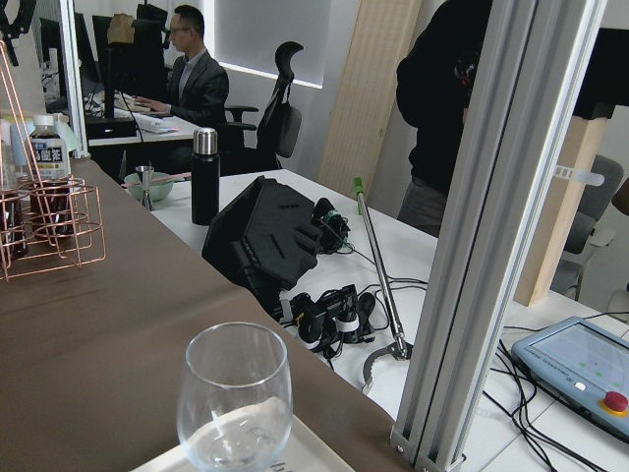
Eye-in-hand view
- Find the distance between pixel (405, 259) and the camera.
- 1129 mm
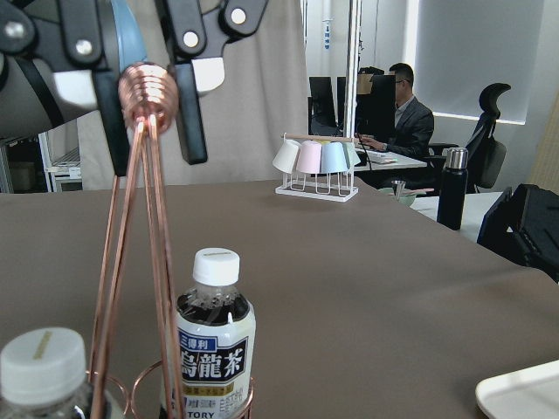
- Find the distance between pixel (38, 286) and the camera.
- 681 mm
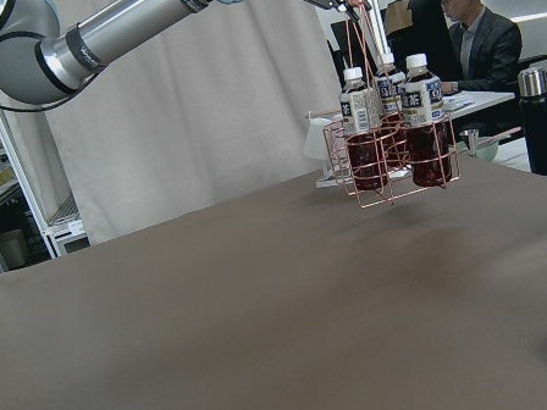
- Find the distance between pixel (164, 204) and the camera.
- 2100 mm
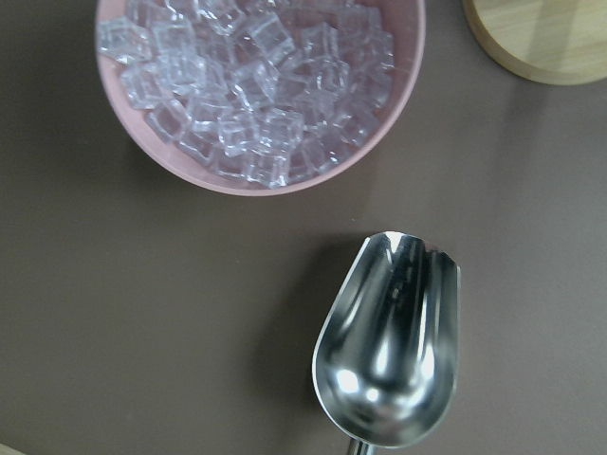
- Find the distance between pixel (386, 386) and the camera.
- 311 mm
